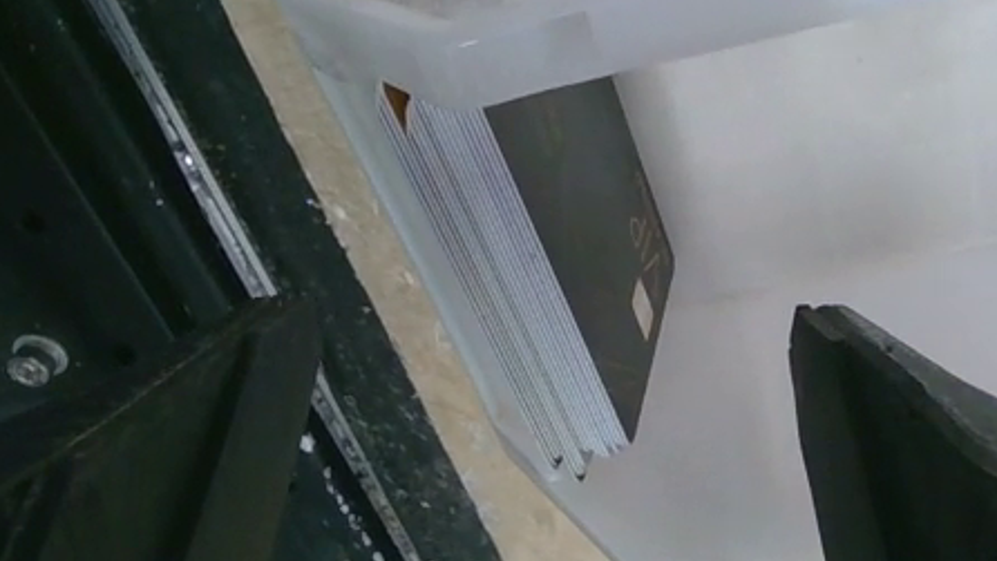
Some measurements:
Tell me the sideways distance I'd have to cover to line up with the dark grey VIP card. In mm, please. Return JSON. Count left as positive. -> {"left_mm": -1}
Along the approach direction, how far must the gripper still advance to reach the dark grey VIP card? In mm, please. Return JSON. -> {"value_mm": 36}
